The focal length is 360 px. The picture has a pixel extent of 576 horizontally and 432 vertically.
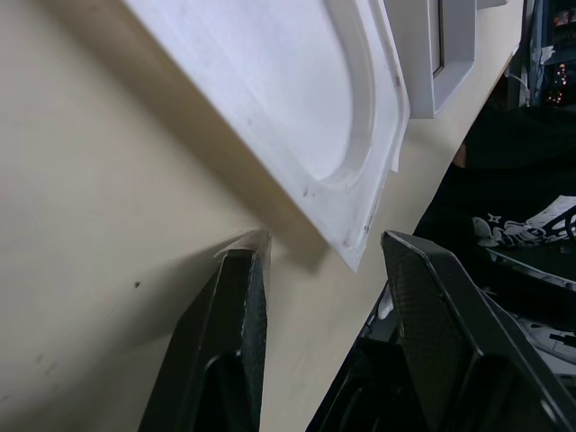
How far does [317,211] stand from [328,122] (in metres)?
0.031

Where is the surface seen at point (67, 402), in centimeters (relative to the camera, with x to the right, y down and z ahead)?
(-4.3, 3.7, 6.9)

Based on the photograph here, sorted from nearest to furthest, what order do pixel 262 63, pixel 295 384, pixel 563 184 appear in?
pixel 262 63, pixel 295 384, pixel 563 184

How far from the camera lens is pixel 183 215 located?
8.2cm

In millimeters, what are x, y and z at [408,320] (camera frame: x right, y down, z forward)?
(27, 23, 77)

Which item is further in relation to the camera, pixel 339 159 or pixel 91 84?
pixel 339 159

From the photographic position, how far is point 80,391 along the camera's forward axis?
71 mm

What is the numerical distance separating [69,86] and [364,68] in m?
0.097

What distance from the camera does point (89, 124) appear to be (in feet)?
0.212

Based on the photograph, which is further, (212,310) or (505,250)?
(505,250)

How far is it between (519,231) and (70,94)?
1.067m

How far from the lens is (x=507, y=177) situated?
86.1 centimetres

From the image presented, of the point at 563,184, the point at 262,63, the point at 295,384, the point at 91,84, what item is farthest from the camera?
the point at 563,184

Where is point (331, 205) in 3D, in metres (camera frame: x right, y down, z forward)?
(0.014, -0.004, 0.114)

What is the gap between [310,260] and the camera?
0.121 meters

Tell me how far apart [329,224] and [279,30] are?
0.058 m

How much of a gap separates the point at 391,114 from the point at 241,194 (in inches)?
3.31

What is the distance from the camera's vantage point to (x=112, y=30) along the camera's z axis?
0.205 feet

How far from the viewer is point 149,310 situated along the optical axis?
80 millimetres

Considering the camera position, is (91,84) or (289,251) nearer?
(91,84)

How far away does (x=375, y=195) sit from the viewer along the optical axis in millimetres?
139

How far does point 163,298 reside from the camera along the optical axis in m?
0.082

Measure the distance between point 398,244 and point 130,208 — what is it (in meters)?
0.064
